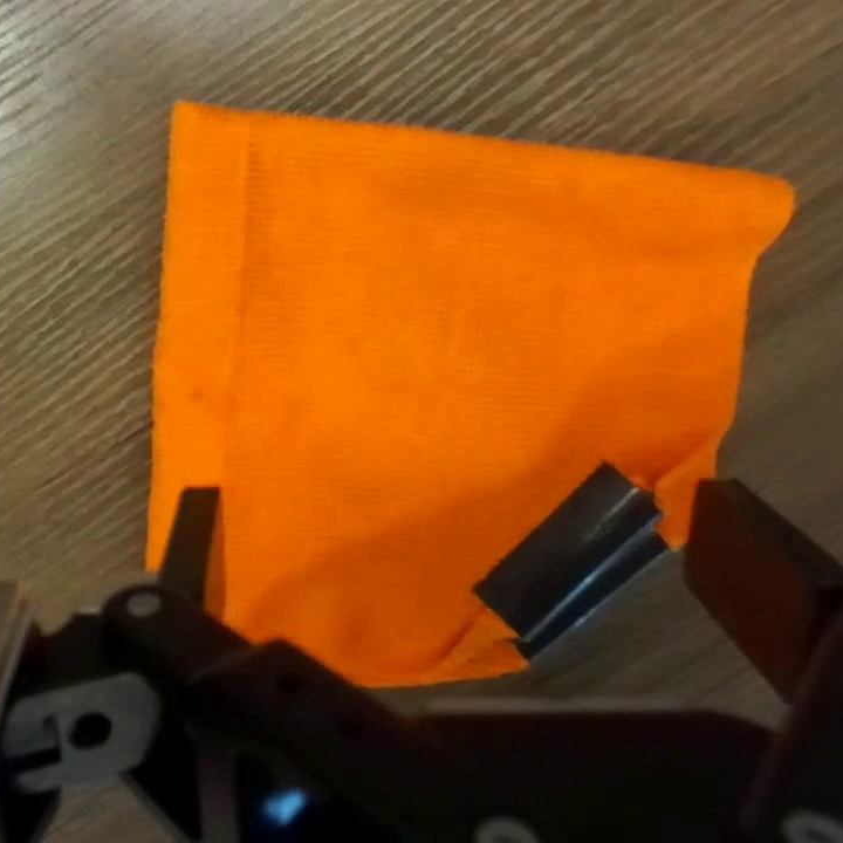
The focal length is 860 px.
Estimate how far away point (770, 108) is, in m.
0.227
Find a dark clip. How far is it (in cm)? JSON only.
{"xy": [573, 560], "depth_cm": 23.6}
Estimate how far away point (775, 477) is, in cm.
25.3
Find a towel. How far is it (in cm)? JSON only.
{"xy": [447, 340], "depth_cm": 23.3}
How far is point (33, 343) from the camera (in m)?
0.233
